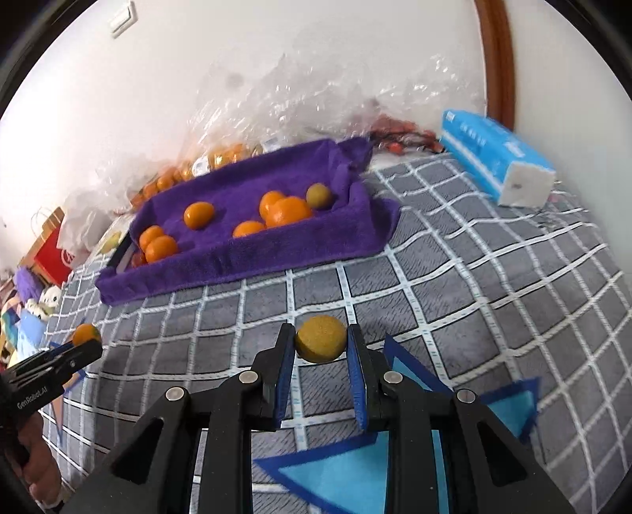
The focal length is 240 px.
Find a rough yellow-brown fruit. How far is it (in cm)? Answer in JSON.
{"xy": [319, 197], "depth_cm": 23.4}
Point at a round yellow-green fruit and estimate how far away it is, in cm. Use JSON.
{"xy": [321, 338], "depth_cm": 10.6}
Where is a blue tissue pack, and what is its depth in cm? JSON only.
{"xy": [503, 165], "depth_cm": 16.9}
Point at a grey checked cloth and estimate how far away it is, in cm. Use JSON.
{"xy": [497, 297], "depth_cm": 13.6}
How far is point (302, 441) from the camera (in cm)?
10.7
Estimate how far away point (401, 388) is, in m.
0.069
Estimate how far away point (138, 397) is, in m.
0.135
